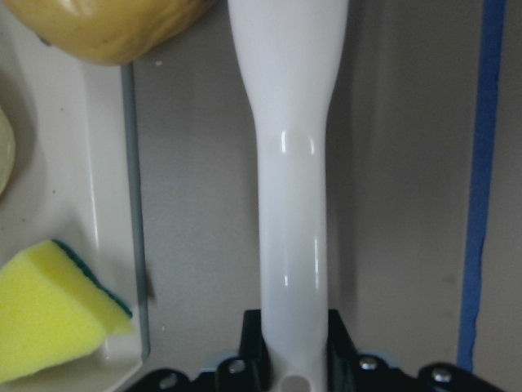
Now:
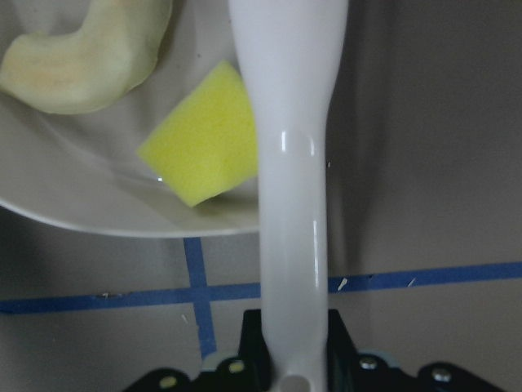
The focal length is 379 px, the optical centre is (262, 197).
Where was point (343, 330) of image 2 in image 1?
on the gripper
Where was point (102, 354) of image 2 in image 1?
out of view
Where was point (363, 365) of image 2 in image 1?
on the gripper
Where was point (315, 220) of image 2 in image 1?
moved
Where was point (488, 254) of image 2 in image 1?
out of view
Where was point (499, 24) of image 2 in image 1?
hidden
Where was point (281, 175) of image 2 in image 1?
moved
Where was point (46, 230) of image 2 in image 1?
out of view
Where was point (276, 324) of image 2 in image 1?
moved
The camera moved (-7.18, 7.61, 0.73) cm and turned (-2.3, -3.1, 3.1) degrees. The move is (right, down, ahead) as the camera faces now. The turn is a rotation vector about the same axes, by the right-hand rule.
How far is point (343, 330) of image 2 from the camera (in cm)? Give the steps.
In image 1: it moves with the camera, so can't triangulate
Depth ≈ 13.8 cm
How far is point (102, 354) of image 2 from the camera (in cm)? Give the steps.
In image 1: out of view, so can't triangulate
Depth ≈ 23.5 cm
